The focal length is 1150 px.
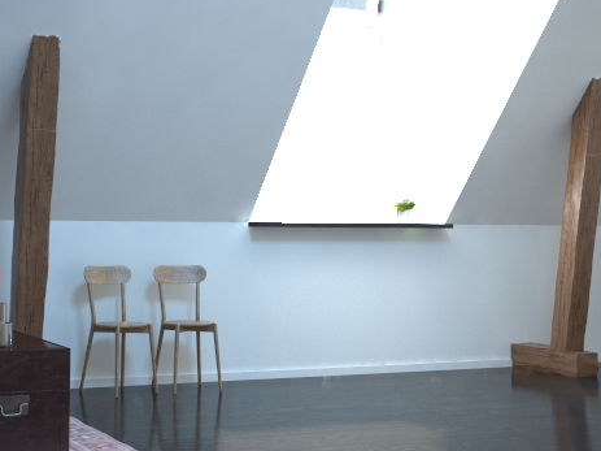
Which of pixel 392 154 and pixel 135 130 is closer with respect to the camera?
pixel 135 130

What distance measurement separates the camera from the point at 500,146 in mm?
7440

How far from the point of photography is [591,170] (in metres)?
7.43

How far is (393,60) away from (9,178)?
26.6 feet

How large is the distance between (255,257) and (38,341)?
293cm

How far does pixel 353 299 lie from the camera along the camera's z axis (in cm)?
741

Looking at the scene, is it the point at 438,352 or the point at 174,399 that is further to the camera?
the point at 438,352

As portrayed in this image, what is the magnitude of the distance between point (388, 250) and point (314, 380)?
102cm

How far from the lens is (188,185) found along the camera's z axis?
6.66 m

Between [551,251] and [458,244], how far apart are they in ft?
2.51

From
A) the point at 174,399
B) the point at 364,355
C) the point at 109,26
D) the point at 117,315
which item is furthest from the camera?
the point at 364,355

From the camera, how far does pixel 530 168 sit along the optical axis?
25.2ft

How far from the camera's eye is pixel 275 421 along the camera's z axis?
18.1 feet

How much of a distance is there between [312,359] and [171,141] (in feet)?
5.74

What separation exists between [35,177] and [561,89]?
339 cm

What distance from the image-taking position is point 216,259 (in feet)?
22.8

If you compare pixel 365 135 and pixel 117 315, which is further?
pixel 365 135

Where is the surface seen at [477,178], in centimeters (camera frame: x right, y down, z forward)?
(113, -31, 757)

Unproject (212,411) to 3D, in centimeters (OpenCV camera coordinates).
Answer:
(-44, 93, 580)

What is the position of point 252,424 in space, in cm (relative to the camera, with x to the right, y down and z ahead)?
(-23, 92, 544)

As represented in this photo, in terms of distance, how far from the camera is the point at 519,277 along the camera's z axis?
8.05 m

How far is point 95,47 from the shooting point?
19.0ft

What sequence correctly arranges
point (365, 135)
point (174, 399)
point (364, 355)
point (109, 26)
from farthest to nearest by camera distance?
point (365, 135) > point (364, 355) > point (174, 399) > point (109, 26)
